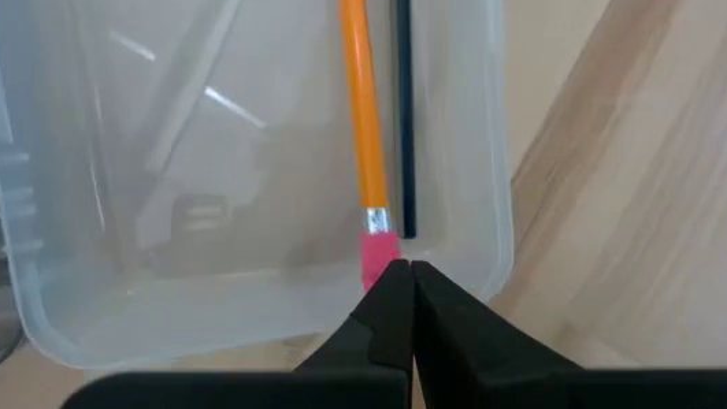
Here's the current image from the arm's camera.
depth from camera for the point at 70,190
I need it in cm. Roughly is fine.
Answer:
14cm
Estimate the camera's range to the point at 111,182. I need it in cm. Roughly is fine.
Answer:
14cm
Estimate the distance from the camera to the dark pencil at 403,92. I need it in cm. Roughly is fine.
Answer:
15cm
